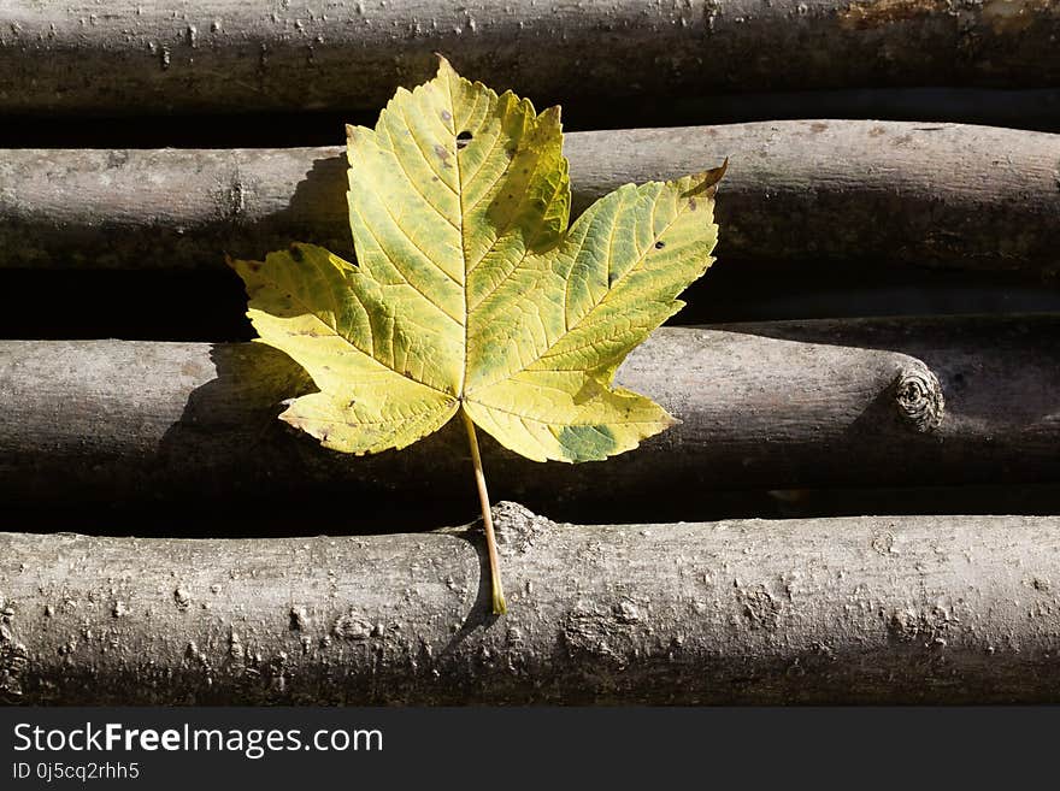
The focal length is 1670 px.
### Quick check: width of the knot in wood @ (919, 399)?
Approximately 0.011 m.

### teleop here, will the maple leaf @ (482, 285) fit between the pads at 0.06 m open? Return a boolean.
False

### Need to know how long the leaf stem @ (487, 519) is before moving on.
Approximately 0.047 m.

